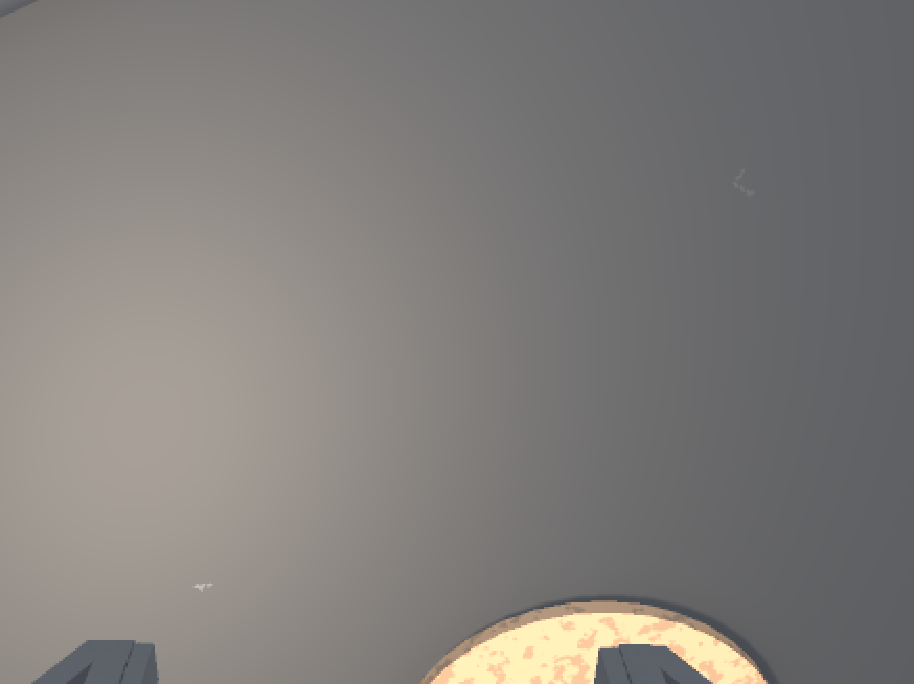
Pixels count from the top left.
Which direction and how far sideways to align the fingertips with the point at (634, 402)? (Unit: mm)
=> 51 millimeters to the right
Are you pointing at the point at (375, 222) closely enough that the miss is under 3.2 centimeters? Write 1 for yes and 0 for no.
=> 1
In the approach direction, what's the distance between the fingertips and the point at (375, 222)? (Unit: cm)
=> ~10.2 centimeters
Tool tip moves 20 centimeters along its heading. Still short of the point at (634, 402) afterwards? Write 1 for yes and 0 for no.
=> 0
